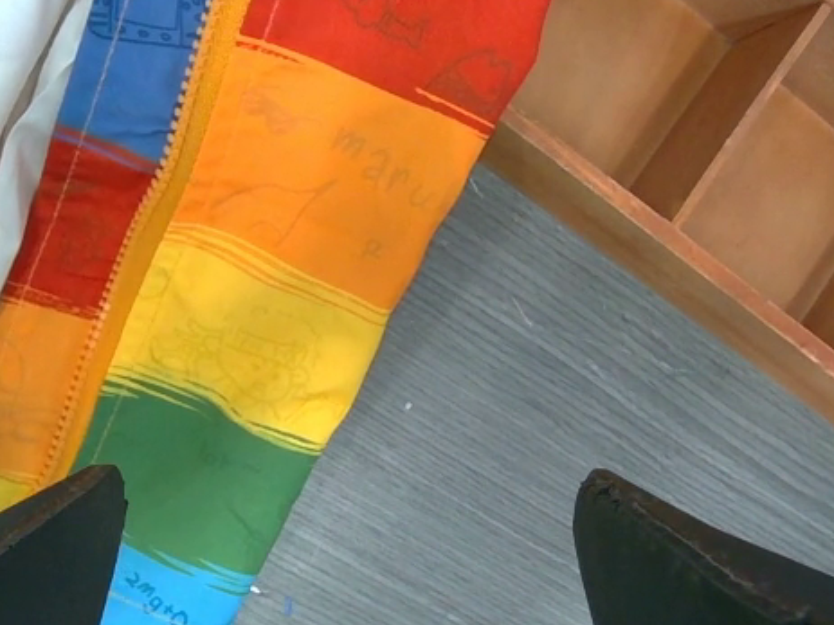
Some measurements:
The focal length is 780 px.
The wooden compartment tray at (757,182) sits 22.3 cm from the gripper's fingertips.
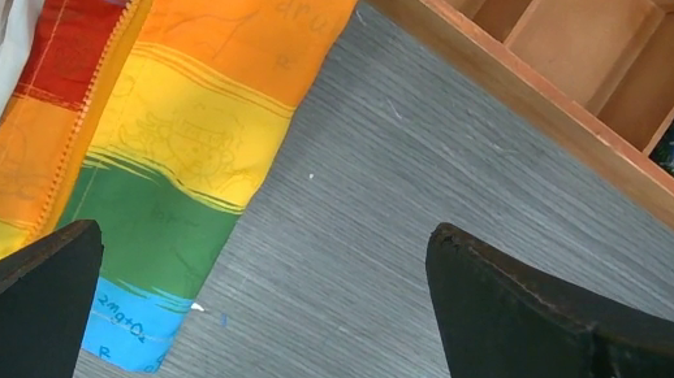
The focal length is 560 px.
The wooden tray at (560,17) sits 22.0 cm from the gripper's fingertips.
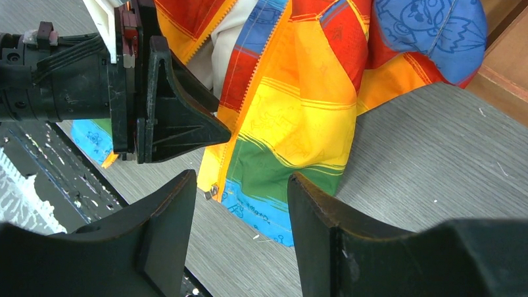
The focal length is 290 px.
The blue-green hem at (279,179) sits 10.6 cm from the gripper's fingertips.
